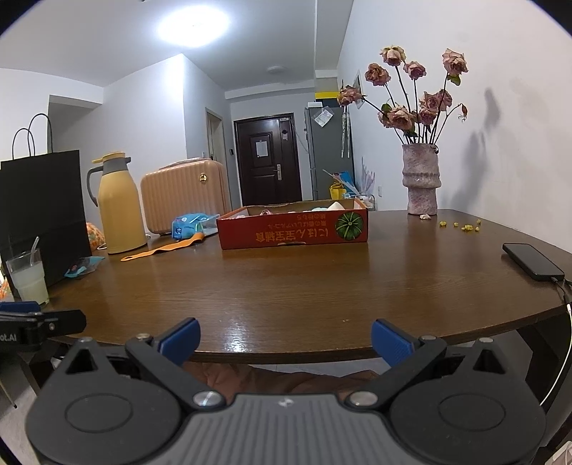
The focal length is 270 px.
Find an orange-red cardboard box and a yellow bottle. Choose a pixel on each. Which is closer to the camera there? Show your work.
Orange-red cardboard box: pixel (332, 226), depth ≈ 53.8 cm
Yellow bottle: pixel (118, 197), depth ≈ 66.8 cm
Depths: 53.8 < 66.8
Answer: orange-red cardboard box
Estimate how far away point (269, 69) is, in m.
3.441
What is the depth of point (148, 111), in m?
2.644
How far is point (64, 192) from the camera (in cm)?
48.4
